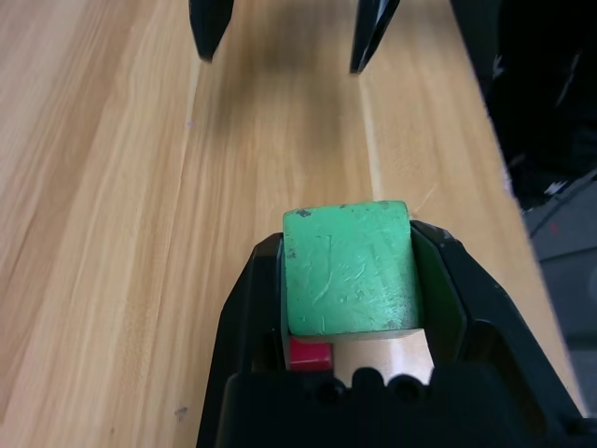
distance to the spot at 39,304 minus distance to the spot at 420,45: -8.3 cm.
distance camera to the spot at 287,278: 11.9 cm.
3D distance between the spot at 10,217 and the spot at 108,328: 11.5 cm.
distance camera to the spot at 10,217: 25.1 cm.
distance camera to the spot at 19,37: 31.6 cm.
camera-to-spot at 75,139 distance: 27.5 cm.
